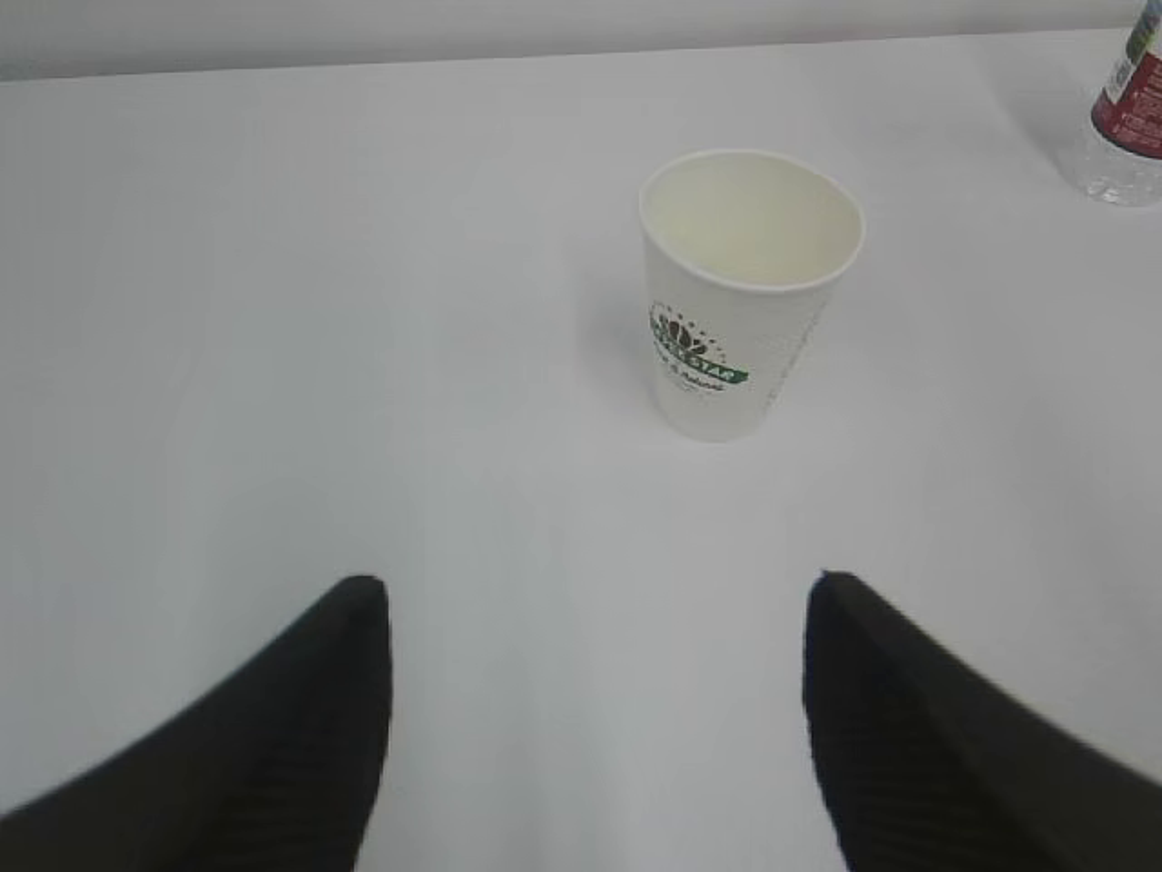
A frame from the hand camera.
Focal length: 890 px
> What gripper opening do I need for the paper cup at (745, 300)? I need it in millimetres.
Around 79 mm.
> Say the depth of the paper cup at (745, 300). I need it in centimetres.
Around 34.0 cm.
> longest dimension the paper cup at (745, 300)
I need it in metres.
Around 0.120 m.
